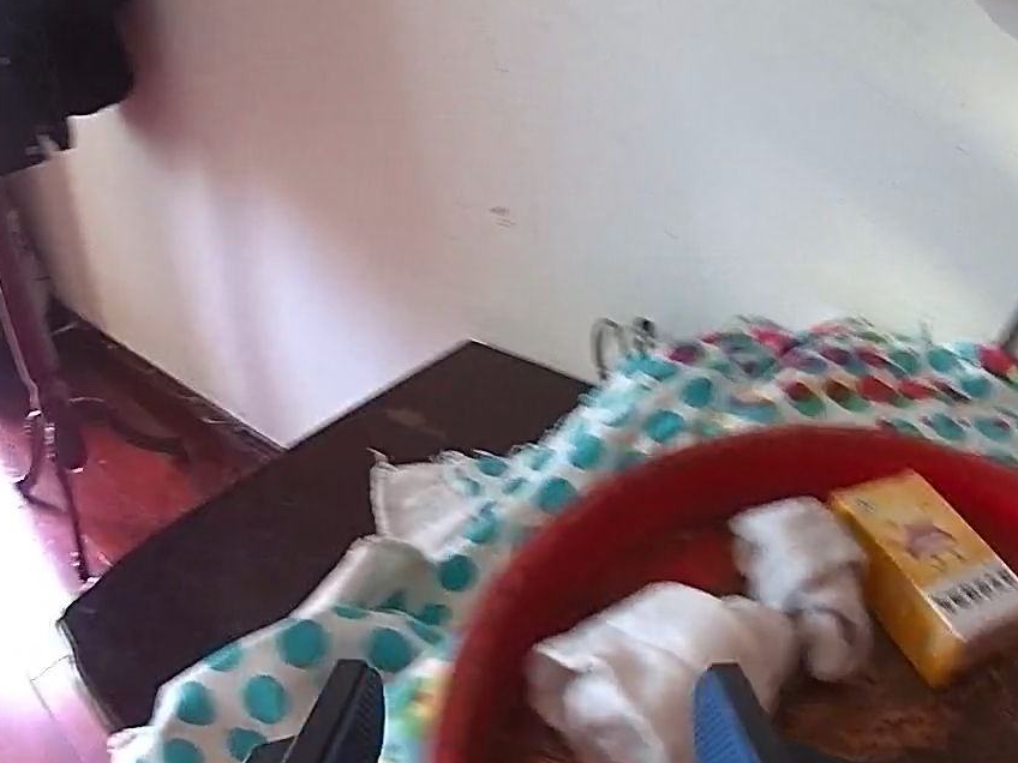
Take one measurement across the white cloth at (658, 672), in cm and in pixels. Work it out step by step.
Real span: about 6.5 cm
Endpoints: (579, 758), (727, 599)
Span in pixels = sqrt((727 - 579)^2 + (758 - 599)^2) = 217 px
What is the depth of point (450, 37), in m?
0.577
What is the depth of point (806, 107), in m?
0.434
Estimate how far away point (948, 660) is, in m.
0.232
